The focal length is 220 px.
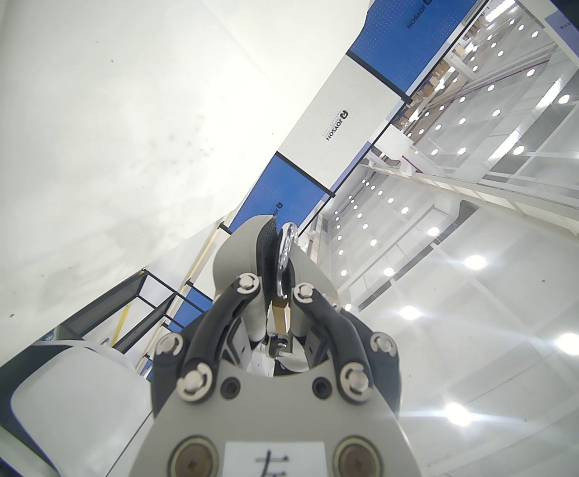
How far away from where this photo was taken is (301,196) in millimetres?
3226

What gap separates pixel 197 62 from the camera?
0.161m

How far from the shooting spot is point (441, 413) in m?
5.108

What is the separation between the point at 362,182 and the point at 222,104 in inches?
482.30

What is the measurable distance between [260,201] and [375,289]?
281.29 inches

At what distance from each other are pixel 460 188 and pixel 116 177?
9672 mm

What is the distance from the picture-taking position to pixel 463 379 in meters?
5.071

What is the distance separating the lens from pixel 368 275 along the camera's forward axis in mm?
9117

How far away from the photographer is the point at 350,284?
932.9 cm

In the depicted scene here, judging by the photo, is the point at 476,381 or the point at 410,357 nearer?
the point at 476,381

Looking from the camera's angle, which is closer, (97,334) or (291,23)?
(291,23)

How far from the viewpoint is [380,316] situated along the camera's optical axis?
788.5 centimetres

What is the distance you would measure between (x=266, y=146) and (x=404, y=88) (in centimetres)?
283.2

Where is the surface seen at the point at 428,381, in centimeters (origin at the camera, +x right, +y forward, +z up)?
(406.0, 570.0, -392.3)

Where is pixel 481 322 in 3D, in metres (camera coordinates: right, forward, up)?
(5.213, 5.315, -2.165)

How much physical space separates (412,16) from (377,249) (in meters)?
8.154

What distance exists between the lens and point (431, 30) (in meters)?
2.139

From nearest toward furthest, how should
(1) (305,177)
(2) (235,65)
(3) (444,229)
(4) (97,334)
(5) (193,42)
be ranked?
(5) (193,42), (2) (235,65), (4) (97,334), (1) (305,177), (3) (444,229)

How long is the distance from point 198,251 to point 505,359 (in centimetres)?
719.5

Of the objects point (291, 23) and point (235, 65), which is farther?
point (291, 23)

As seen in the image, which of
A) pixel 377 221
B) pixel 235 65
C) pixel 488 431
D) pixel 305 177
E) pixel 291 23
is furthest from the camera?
pixel 377 221

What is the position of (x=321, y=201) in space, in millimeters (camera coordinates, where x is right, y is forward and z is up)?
(587, 3196, 560)

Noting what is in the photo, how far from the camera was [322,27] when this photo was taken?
0.991 ft
